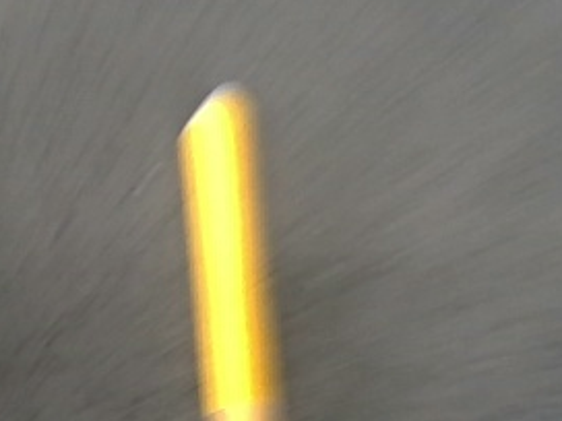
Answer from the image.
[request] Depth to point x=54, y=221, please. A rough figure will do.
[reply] 188 millimeters
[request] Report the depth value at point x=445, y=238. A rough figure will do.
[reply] 217 millimeters
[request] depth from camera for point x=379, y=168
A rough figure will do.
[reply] 226 millimeters
